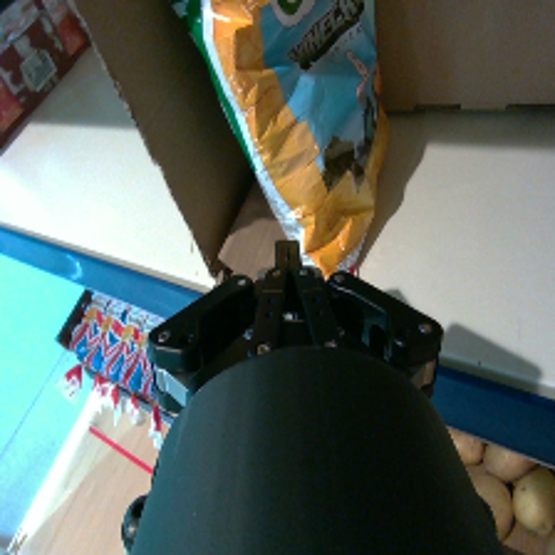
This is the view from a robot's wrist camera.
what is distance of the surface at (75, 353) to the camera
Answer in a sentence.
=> As far as I can tell, the surface at (75, 353) is 128.2 cm from the camera.
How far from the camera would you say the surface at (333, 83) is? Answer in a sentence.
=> The surface at (333, 83) lies at roughly 23.5 cm from the camera.
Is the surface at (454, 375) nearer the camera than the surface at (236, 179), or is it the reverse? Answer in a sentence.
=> When the surface at (454, 375) and the surface at (236, 179) are compared by distance to the camera, the closer is the surface at (454, 375).
